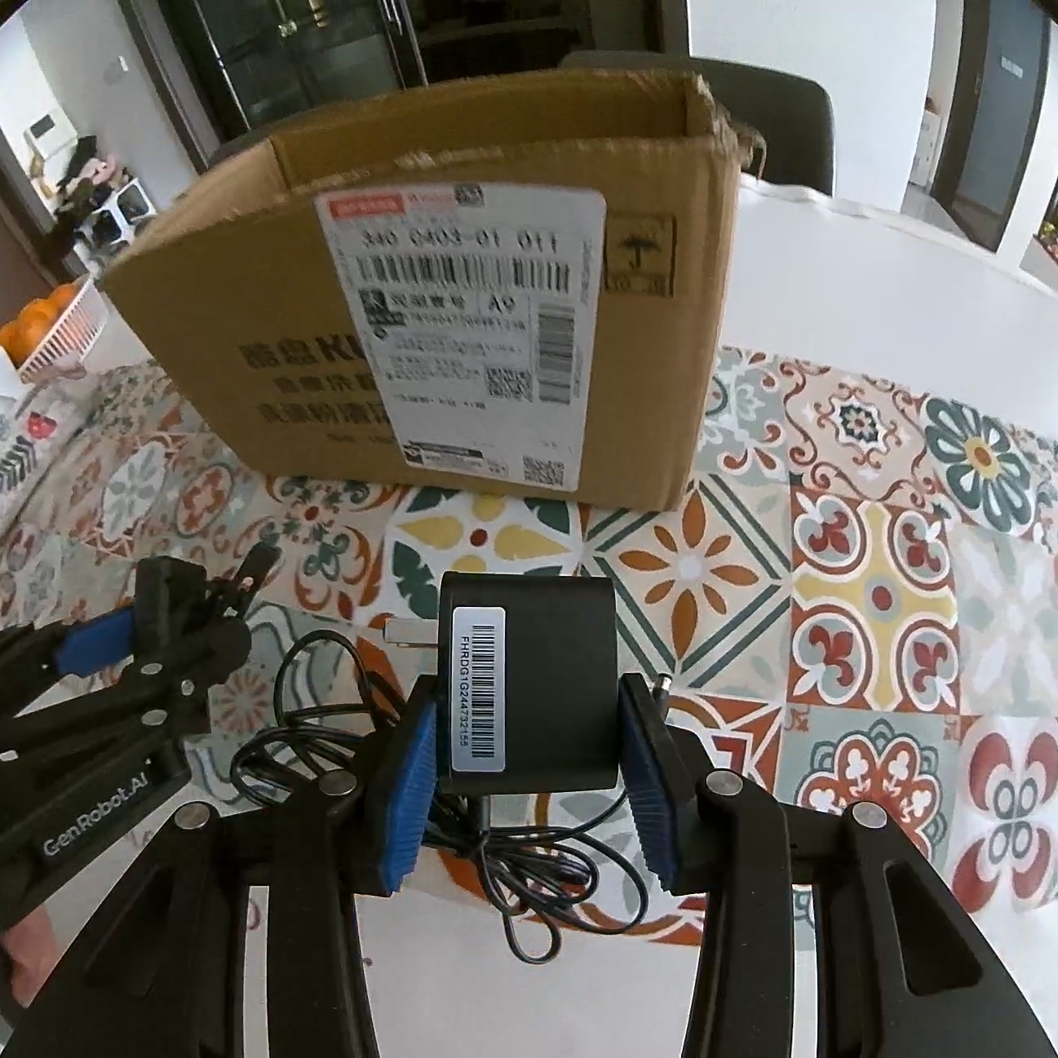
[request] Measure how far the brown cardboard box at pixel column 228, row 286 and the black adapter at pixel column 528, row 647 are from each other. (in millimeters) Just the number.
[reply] 151
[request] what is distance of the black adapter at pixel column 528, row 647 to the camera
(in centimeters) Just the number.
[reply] 11.3
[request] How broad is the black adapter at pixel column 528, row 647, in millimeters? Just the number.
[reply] 40
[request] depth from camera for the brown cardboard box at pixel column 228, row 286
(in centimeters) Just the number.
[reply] 12.8
